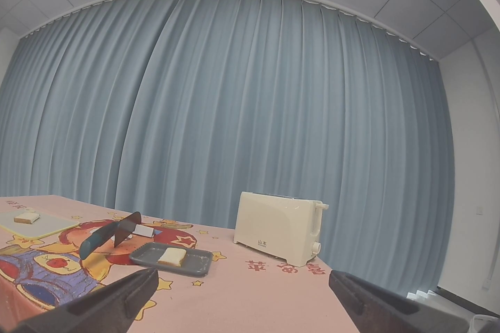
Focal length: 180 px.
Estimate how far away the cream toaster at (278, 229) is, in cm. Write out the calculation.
Actual span ≈ 15.1 cm
Opposite edges: (274, 256), (285, 196)
Apparent span = sqrt((285 - 274)^2 + (256 - 196)^2) = 61 px
Distance from the camera = focal length * actual span / apparent span = 180 * 15.1 / 61 = 44.6 cm
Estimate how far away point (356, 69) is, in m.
1.25
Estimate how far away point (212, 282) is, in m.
0.29
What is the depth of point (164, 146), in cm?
121.0
